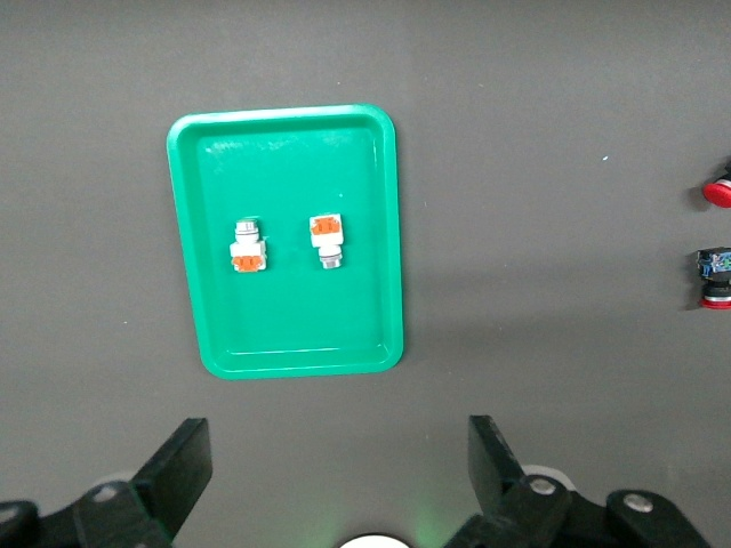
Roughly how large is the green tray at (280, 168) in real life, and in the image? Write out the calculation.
Actual span: about 33.0 cm
Edge pixels: (279, 110), (294, 375)
Apparent span = sqrt((294 - 279)^2 + (375 - 110)^2) = 265 px
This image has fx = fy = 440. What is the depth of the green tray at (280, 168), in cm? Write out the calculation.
Distance = focal length * actual span / apparent span = 440 * 33.0 / 265 = 54.8 cm
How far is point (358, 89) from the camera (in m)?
0.518
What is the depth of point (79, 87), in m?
0.516
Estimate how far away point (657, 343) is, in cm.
60.3
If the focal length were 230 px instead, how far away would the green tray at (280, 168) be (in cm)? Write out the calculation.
Distance = focal length * actual span / apparent span = 230 * 33.0 / 265 = 28.6 cm
